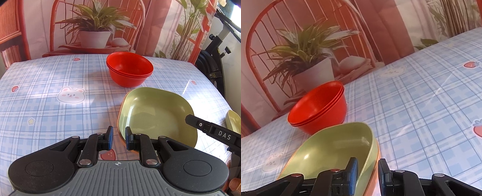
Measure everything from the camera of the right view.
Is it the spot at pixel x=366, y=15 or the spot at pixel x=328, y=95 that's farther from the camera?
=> spot at pixel x=366, y=15
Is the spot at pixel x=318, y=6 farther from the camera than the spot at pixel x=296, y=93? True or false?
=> False.
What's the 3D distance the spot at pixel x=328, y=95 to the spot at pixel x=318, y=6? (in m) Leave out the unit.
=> 0.304
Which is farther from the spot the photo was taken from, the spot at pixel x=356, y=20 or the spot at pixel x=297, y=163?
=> spot at pixel x=356, y=20
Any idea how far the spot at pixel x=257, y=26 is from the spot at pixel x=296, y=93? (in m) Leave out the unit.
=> 0.279
